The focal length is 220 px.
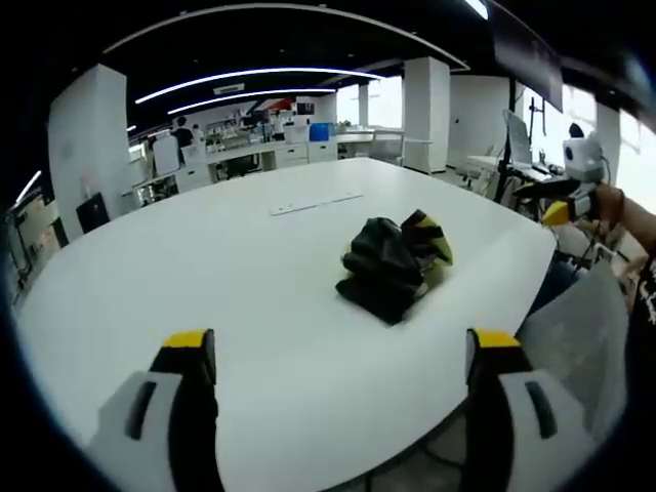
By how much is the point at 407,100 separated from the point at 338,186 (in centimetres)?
419.4

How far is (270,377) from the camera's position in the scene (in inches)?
7.95

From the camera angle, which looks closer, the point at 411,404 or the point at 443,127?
the point at 411,404

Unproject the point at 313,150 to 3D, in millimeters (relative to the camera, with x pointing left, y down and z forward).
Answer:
(294, -1119, 2431)

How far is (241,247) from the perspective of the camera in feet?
1.464

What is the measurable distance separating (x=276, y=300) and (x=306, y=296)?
0.048 meters

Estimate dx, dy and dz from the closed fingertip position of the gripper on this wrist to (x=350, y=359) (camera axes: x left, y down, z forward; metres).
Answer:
(-0.017, 0.084, 0.102)

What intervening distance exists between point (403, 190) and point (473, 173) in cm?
272.3

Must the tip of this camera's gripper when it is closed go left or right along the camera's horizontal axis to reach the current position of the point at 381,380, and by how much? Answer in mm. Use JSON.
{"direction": "right", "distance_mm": 51}

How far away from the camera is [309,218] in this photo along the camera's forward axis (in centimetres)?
55.7

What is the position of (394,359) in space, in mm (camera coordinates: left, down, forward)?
(-66, 135, 221)

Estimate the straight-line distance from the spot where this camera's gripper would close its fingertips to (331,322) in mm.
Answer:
161

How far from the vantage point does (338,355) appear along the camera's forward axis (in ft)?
0.758

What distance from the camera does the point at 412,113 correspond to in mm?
3646

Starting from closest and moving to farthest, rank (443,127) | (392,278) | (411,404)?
(411,404) → (392,278) → (443,127)

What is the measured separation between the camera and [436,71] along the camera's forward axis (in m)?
2.875

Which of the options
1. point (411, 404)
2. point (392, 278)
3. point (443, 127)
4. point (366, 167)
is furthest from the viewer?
point (443, 127)

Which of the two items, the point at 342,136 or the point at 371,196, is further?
the point at 342,136

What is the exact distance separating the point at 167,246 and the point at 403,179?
2.966 ft

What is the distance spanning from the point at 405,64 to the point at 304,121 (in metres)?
2.997

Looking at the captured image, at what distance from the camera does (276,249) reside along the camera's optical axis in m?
0.434

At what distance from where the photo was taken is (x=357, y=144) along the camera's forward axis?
117.50 inches

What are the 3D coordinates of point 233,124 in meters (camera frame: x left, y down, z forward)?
(2.824, -3.210, 4.733)

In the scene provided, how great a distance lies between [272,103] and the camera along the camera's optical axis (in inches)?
209.01

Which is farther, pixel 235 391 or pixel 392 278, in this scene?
pixel 392 278

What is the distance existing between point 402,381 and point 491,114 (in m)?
4.947

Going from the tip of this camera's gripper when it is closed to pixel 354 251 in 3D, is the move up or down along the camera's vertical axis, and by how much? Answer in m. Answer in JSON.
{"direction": "up", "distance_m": 0.037}
